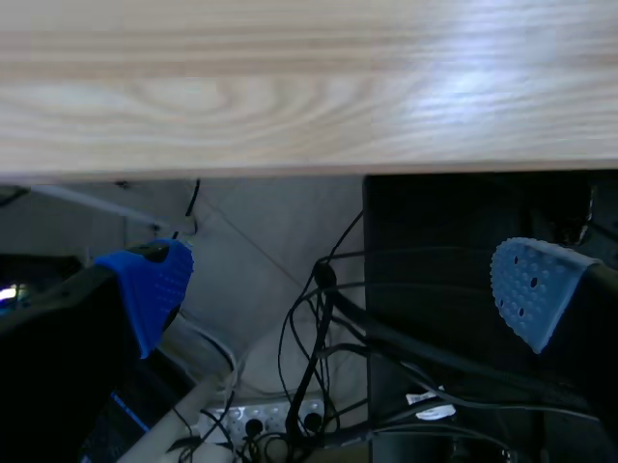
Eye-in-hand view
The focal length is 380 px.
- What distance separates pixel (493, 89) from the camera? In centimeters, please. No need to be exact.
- ~15 centimeters
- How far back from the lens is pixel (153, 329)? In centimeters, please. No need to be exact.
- ~10 centimeters
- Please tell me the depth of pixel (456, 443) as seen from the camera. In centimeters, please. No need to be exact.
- ~33 centimeters
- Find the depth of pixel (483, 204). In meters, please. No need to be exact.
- ~0.37 meters
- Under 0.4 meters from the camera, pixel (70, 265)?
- No
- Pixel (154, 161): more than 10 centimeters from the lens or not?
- Yes
